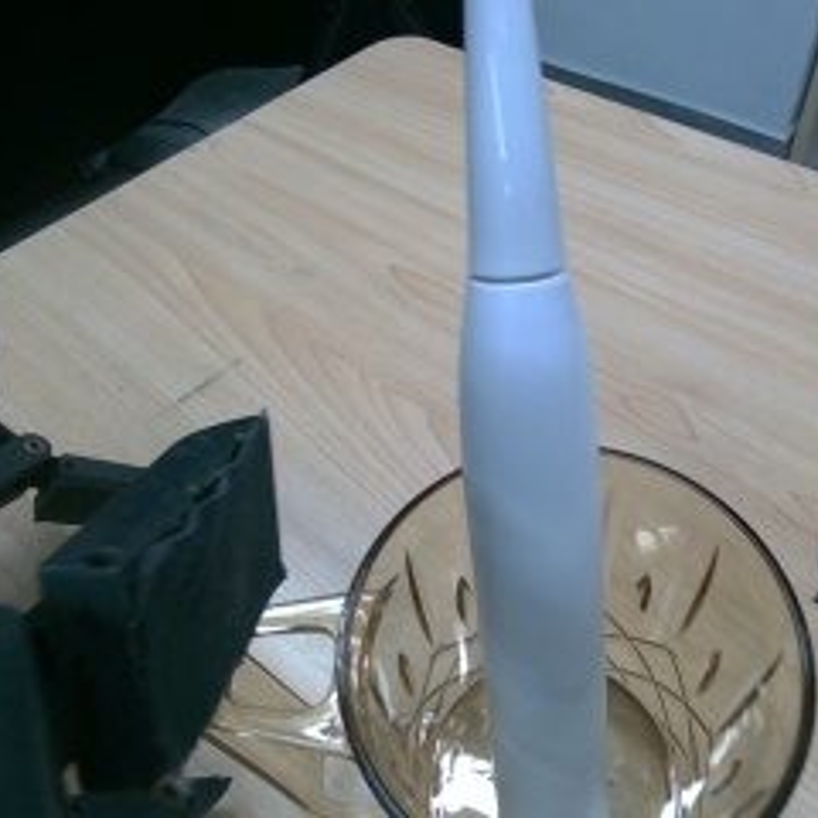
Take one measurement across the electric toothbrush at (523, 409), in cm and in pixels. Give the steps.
Real size ≈ 2.1 cm
Opposite edges: (463, 412), (592, 406)
Size in the image = sqrt((592 - 463)^2 + (412 - 406)^2) = 129 px
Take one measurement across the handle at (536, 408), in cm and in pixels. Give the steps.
Real size ≈ 2.2 cm
Opposite edges: (460, 414), (592, 404)
Size in the image = sqrt((592 - 460)^2 + (414 - 404)^2) = 132 px
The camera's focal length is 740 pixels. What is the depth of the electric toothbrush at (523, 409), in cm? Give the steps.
Distance = focal length * real size / size in the image = 740 * 2.1 / 129 = 12.0 cm
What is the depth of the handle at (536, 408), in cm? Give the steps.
Distance = focal length * real size / size in the image = 740 * 2.2 / 132 = 12.3 cm
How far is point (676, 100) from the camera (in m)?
1.388
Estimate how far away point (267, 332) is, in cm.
30.6
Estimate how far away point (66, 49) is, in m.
1.298
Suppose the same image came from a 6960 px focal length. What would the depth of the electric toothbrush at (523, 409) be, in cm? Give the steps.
Distance = focal length * real size / size in the image = 6960 * 2.1 / 129 = 113.3 cm
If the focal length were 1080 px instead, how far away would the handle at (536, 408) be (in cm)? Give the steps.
Distance = focal length * real size / size in the image = 1080 * 2.2 / 132 = 18.0 cm
